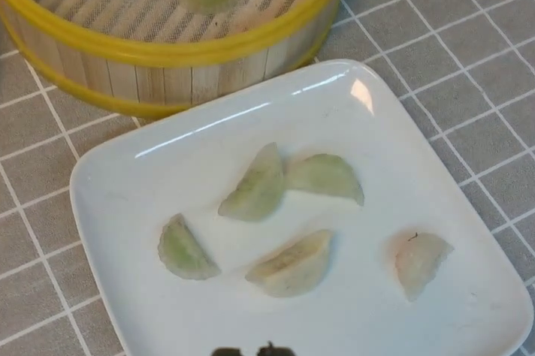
After a quarter turn to the right, which edge would the basket near column 141, row 59 be closer to, the bottom or top?

Top

Would the gripper need to open wider for the plate near column 391, row 352 than for the pale green dumpling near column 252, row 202?

Yes

Scanned at equal distance, which of the plate near column 391, row 352 or the pale green dumpling would fill more pixels of a time-of-flight sensor's image?

The plate

